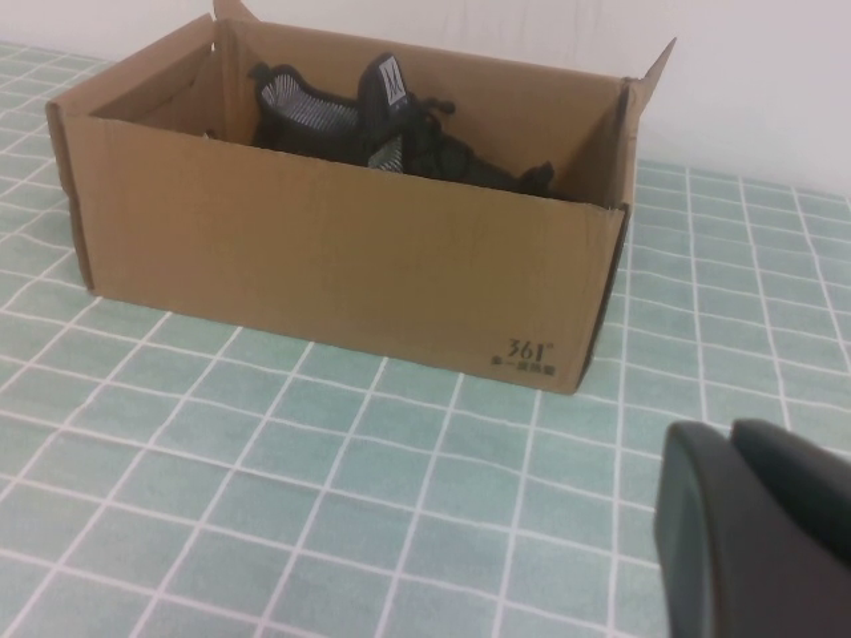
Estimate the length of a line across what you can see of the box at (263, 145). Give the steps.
Actual size ~ 31.7 cm
Endpoints: (50, 102), (626, 220)
Size in the image = sqrt((626 - 50)**2 + (220 - 102)**2) = 588 px
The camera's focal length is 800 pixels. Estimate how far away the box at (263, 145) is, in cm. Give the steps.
Depth = focal length * actual size / size in the image = 800 * 31.7 / 588 = 43.1 cm
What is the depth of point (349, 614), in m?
0.345
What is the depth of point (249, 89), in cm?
63.9
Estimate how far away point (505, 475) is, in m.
0.417
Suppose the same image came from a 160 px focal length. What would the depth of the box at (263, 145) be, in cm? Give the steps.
Depth = focal length * actual size / size in the image = 160 * 31.7 / 588 = 8.6 cm
